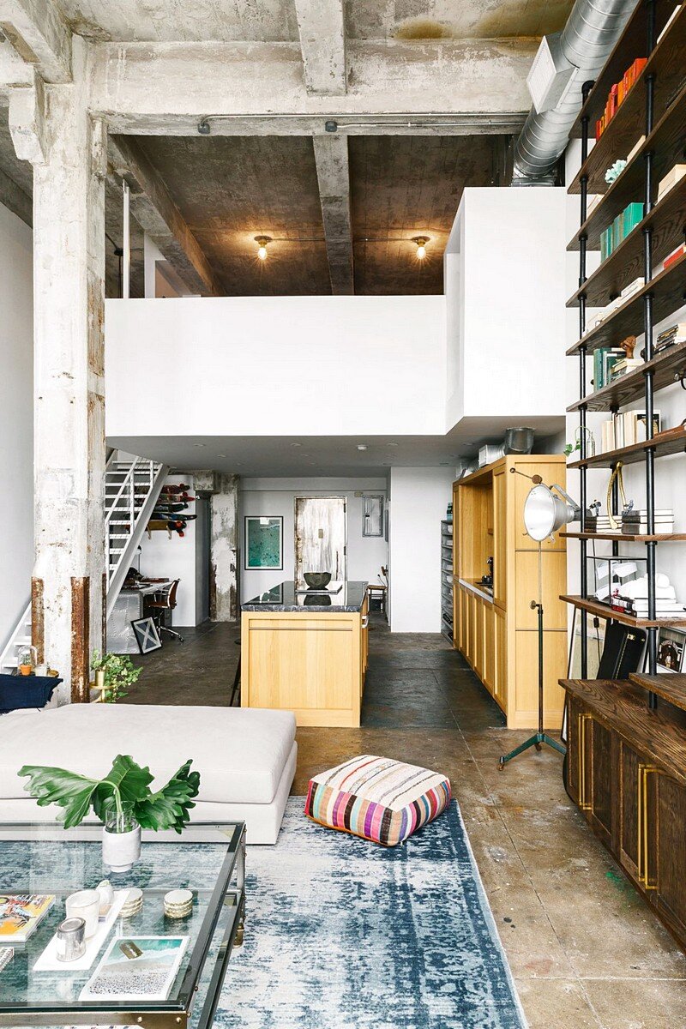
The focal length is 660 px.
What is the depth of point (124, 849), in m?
2.318
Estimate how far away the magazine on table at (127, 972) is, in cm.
181.0
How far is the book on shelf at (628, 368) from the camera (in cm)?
368.8
